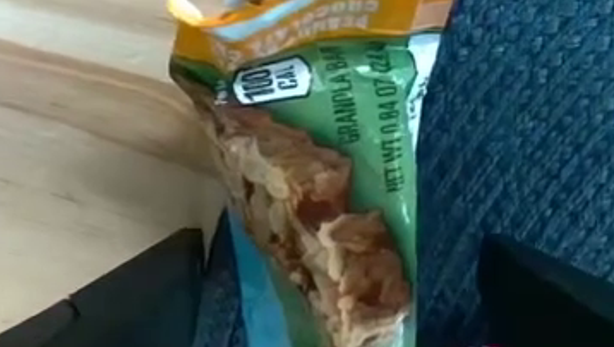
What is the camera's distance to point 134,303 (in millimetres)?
73

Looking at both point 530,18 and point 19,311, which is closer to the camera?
point 530,18

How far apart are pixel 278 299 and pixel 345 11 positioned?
0.046 meters

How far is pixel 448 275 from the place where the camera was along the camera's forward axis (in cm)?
11.7

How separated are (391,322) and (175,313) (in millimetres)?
34

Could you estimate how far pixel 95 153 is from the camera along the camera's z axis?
10.6 centimetres

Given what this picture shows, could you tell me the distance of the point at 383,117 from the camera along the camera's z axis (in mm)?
77

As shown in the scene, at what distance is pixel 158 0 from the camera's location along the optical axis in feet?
0.311

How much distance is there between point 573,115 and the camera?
0.355ft

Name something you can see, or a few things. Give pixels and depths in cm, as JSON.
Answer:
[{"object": "green-and-orange wrapped granola bar", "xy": [325, 176], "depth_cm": 8.0}]

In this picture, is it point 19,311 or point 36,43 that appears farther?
point 19,311

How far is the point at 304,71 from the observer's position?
76 mm

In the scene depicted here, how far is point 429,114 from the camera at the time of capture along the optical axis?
0.104 m

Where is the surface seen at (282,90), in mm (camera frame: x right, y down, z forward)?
(-3, -12, 77)

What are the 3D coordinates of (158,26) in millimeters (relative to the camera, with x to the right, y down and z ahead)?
(-26, -26, 97)

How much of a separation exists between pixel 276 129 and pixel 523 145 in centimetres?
5.6

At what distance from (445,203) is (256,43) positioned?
0.055 m
